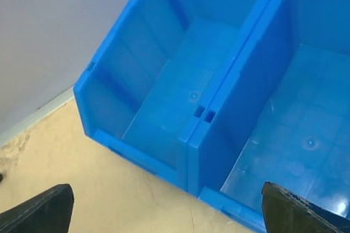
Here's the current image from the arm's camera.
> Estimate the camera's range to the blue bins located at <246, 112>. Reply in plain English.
The blue bins located at <246, 112> sits about 343 mm away.
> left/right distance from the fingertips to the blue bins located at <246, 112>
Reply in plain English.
Estimate: 82 mm right.
